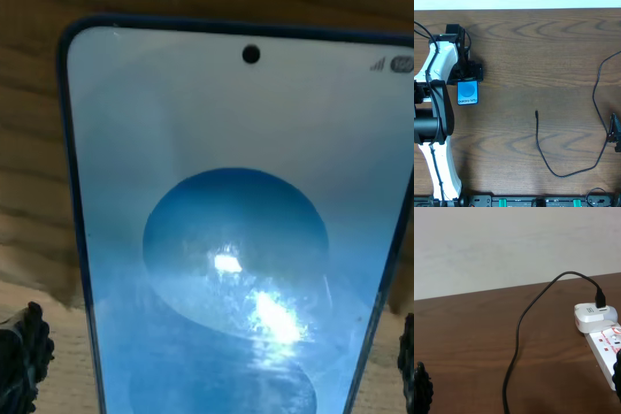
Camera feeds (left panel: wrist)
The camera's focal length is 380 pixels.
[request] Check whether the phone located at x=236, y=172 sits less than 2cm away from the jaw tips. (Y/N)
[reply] N
